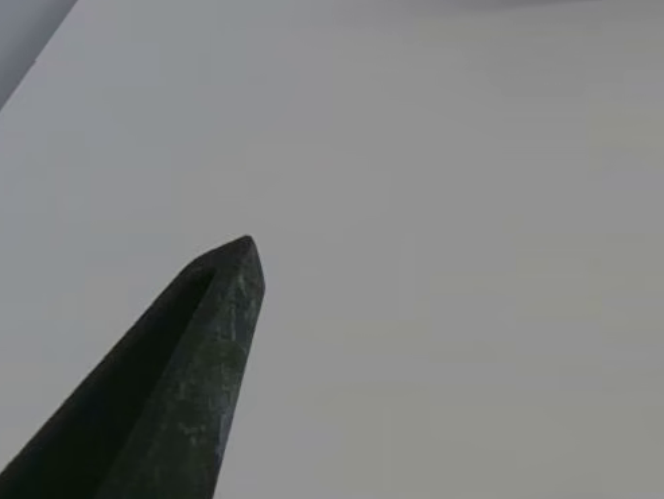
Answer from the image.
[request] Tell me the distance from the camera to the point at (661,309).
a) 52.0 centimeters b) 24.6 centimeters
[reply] b
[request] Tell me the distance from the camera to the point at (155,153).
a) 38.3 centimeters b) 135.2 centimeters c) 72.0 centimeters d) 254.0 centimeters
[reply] a
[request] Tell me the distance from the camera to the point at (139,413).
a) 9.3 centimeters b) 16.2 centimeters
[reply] a
